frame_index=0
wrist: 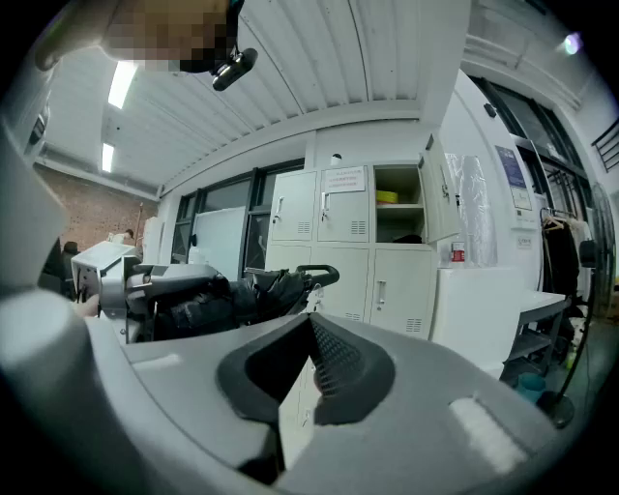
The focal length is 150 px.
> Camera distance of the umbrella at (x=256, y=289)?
Approximately 0.6 ft
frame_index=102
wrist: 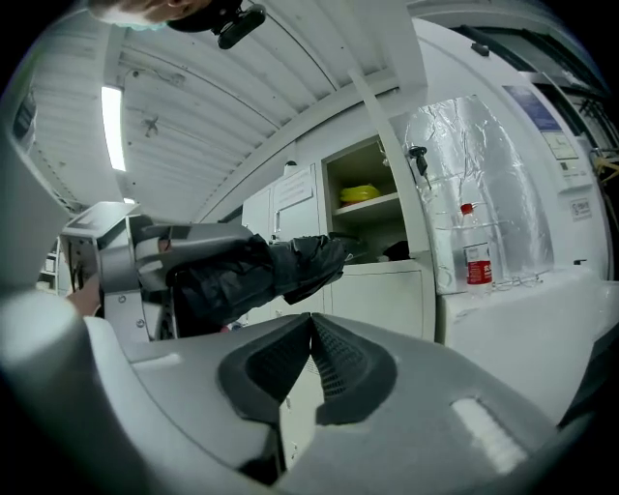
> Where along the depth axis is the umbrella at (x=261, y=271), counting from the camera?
Approximately 0.4 ft
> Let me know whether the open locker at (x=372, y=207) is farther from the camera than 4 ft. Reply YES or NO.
NO
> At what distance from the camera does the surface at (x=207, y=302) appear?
Approximately 0.3 ft
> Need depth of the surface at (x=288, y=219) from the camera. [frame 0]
Approximately 2.7 ft
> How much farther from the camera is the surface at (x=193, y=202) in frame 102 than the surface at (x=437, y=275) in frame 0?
6.5 ft
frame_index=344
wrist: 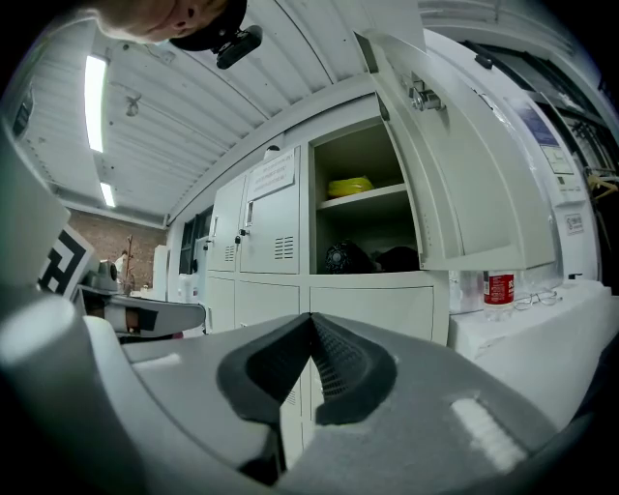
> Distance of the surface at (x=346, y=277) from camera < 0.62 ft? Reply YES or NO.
NO
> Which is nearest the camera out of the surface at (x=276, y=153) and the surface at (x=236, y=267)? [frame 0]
The surface at (x=276, y=153)
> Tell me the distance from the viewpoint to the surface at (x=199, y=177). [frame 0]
Approximately 6.9 ft
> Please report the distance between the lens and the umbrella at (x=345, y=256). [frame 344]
Approximately 1.0 ft
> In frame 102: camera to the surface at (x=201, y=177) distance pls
Approximately 6.2 ft
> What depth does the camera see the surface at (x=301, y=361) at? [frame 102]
Approximately 0.3 ft
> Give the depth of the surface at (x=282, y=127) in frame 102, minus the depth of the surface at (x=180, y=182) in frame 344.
-2.0 ft
